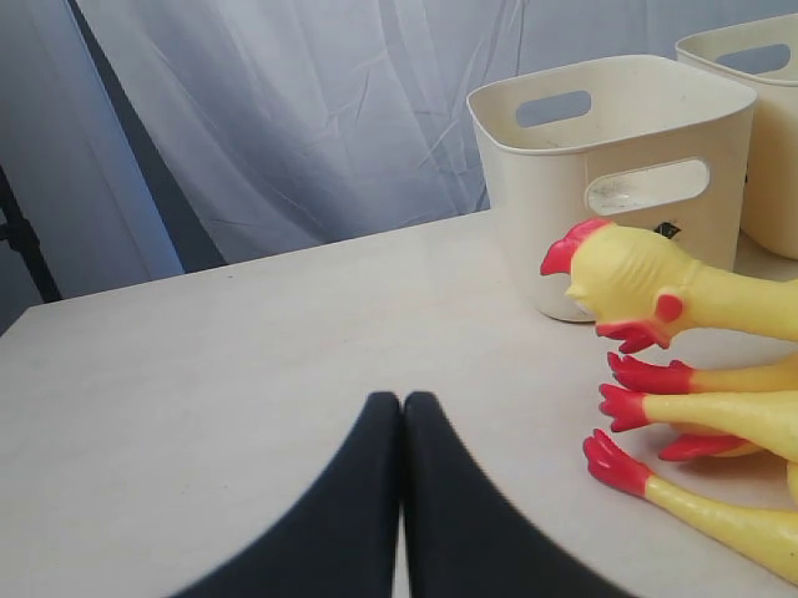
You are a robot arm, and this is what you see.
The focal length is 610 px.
In the wrist camera's image, what's the vertical gap between the red feet at x=611, y=466 and the gripper's pointing direction? Tell me briefly.
Target offset 13.6 centimeters down.
sideways move needed to align with the red feet at x=611, y=466? Answer in a sentence.
It comes to 11.0 centimeters to the right.
How far to go forward till I'm level with the red feet at x=611, y=466? Answer in a sentence.
I'd say 16.5 centimeters.
